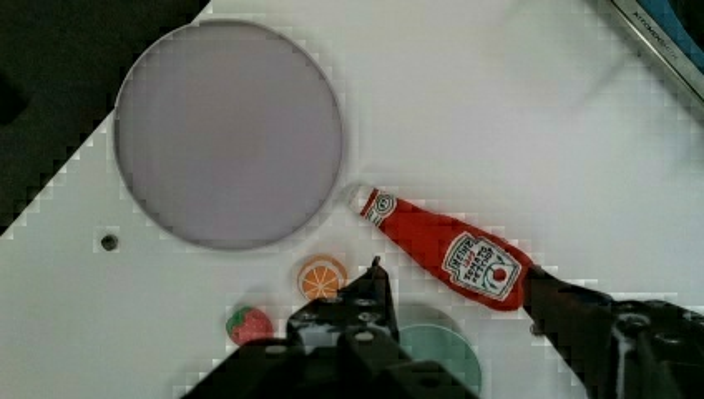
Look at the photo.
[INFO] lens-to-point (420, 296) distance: 564 mm
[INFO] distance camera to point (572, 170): 567 mm
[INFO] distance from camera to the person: Not in this picture
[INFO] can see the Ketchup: Yes
